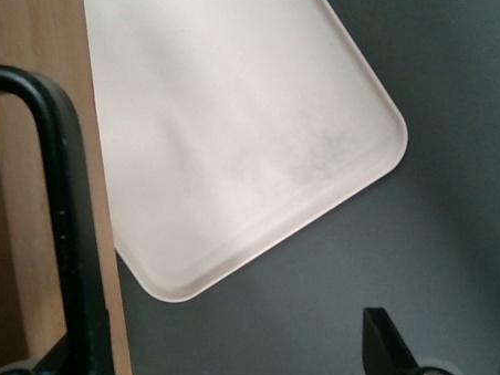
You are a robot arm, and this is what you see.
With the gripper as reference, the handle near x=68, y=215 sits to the left.
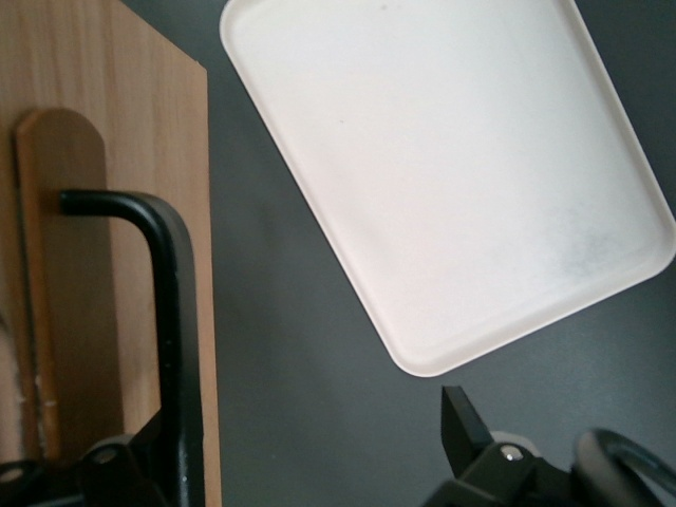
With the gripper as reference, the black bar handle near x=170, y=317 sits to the left.
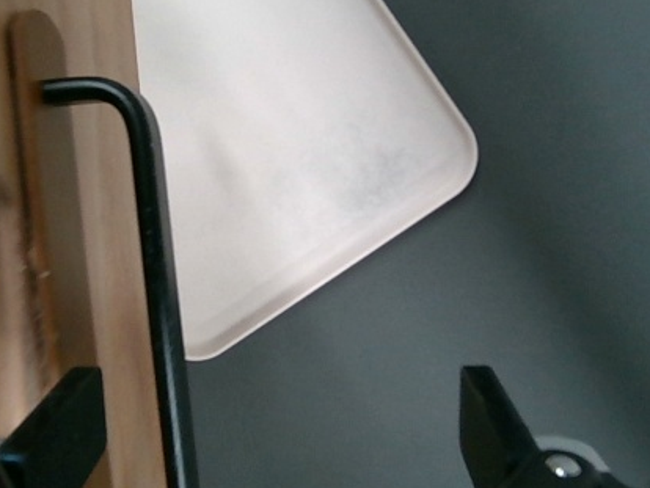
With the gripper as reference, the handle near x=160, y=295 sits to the left.
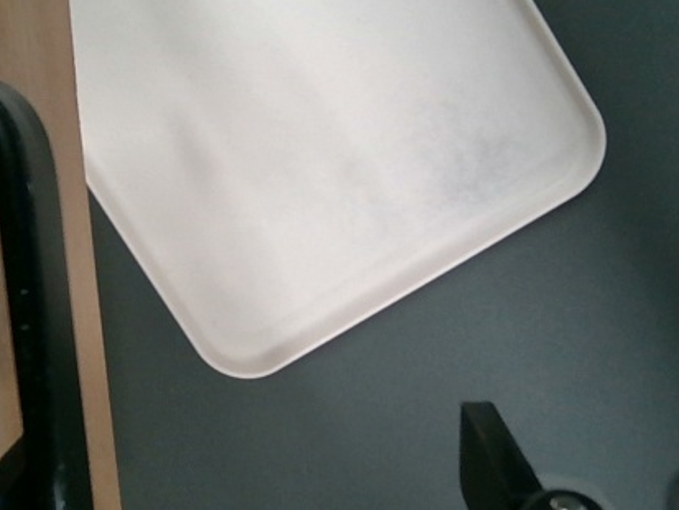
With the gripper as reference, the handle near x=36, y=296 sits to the left.
